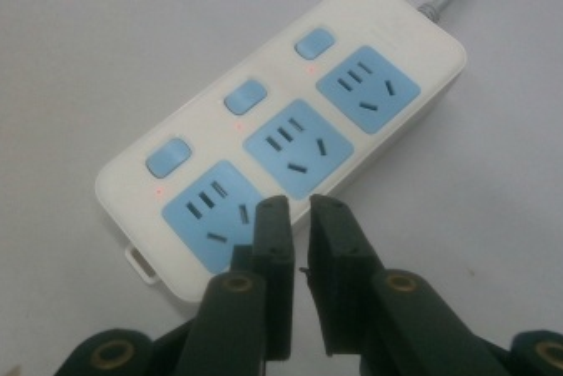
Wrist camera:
With x increasing rightward in the image, would sorting the list [the power strip, the blue switch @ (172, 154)] by ascending x leave it unchanged?
[A] no
[B] yes
[A]

Sorting the blue switch and the power strip by pixel x in ascending order, which comes first, the power strip or the blue switch?
[A] the power strip
[B] the blue switch
[B]

